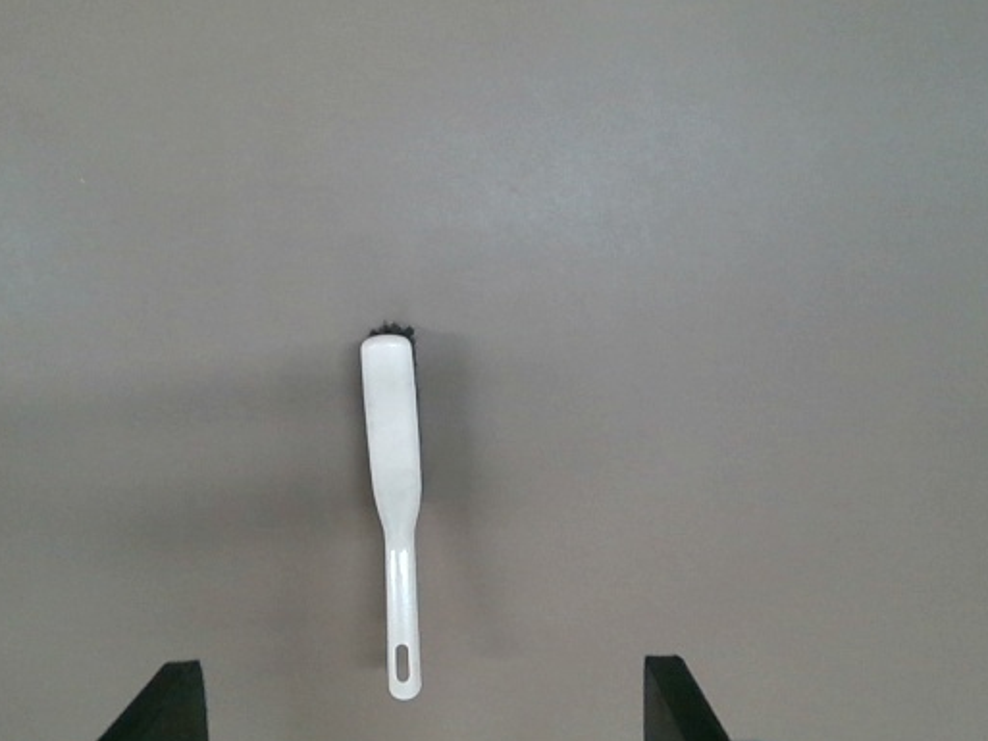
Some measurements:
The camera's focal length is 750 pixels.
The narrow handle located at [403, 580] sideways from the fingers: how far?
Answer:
43 millimetres left, roughly.
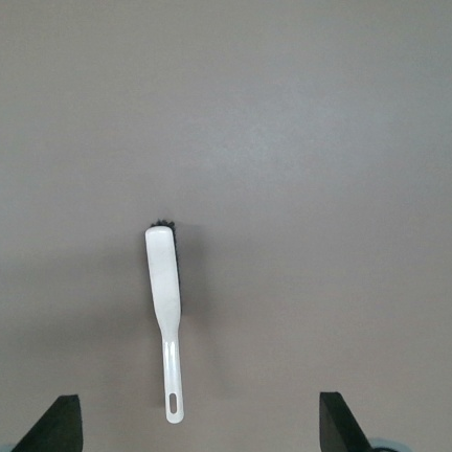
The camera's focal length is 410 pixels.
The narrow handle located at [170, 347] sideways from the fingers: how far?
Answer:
70 millimetres left, roughly.
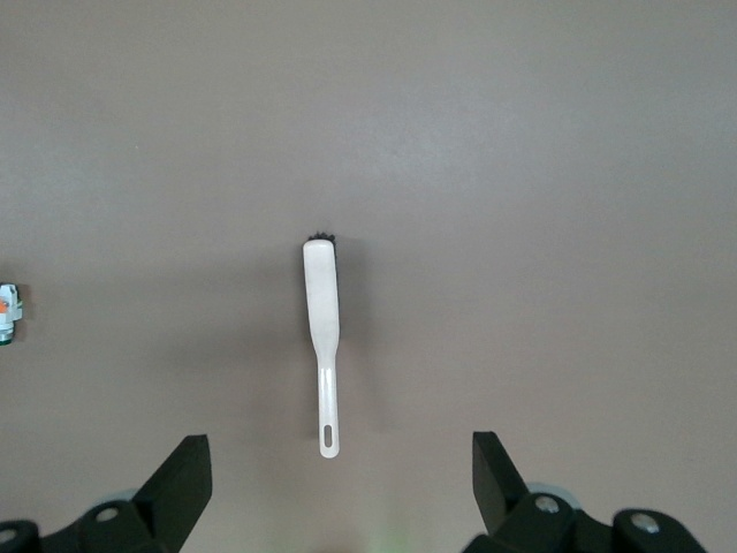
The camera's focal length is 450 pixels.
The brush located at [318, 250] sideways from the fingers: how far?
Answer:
51 millimetres left, roughly.
